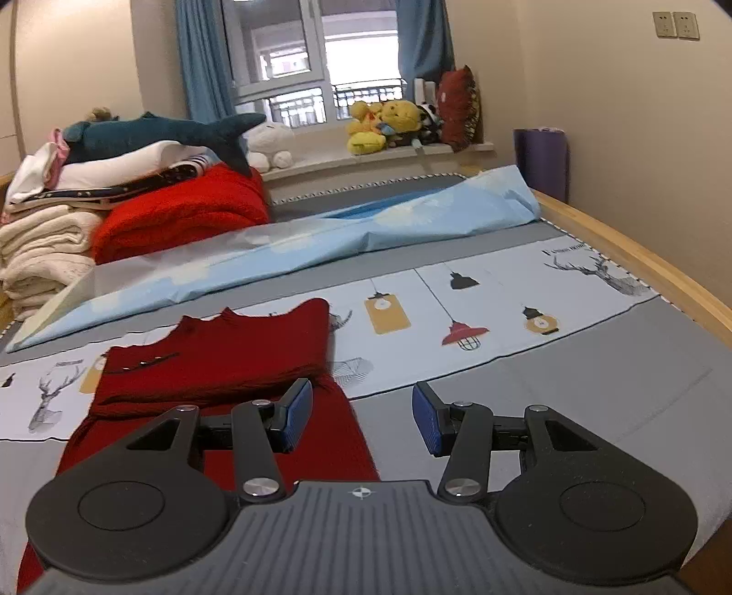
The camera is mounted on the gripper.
Quick sanity check: the surface at (212, 472) more than 60 cm out from the camera? Write 1 for yes and 0 for no.
0
Does the surface at (459, 100) lie farther from the camera than the surface at (521, 178)? Write 1 for yes and 0 for no.
1
The surface at (141, 195) nearer to the lens than the red sweater at (219, 366)? Write 1 for yes and 0 for no.
0
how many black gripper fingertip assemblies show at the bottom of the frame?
There are two, one on the left and one on the right.
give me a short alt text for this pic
A two-fingered gripper faces a dark red garment, with folded bedding and plush toys near a window behind it.
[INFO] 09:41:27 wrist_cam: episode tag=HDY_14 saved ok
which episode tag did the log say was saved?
The saved episode tag was HDY_14.
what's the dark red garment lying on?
It's lying on a bed with a grey sheet that has a white printed band.
What depth does the camera see the surface at (288, 88) at?
Looks like 172.5 cm.
